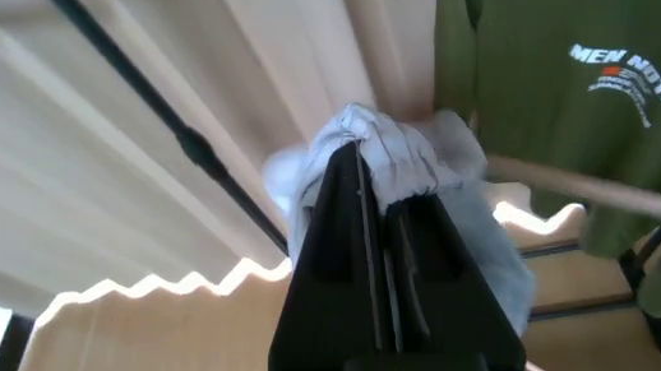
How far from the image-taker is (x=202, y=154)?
0.550 meters

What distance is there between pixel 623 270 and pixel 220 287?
3.921 ft

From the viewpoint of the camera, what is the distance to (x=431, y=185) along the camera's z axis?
0.351 feet

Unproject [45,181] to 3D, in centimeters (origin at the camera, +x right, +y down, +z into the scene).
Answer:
(-63.3, -0.9, 92.5)

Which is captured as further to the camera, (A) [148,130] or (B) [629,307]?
(B) [629,307]

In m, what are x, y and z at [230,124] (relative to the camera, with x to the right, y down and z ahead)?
(-0.182, -0.111, 0.752)

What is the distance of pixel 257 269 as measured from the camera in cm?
140.6

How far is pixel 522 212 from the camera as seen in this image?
1.151 meters

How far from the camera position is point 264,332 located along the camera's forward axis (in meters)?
1.296

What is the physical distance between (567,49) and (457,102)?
0.710 feet

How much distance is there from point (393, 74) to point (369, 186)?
0.669 meters

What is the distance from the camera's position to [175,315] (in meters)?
1.437

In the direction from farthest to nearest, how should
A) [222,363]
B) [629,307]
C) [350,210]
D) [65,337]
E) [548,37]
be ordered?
[65,337] > [222,363] > [629,307] > [548,37] > [350,210]

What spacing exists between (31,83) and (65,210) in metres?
0.452

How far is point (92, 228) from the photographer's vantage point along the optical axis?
1126 millimetres

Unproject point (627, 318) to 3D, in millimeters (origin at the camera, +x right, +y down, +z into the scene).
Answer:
(704, 316, 973)

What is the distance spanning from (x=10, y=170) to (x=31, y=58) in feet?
1.214

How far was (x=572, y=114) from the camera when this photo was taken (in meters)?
0.521

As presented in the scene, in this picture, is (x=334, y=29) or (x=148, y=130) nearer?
(x=334, y=29)

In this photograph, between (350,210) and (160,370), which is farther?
(160,370)

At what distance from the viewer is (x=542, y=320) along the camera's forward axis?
3.371ft

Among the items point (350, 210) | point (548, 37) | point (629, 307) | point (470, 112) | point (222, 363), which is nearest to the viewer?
point (350, 210)

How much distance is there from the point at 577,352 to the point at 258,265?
3.048 feet
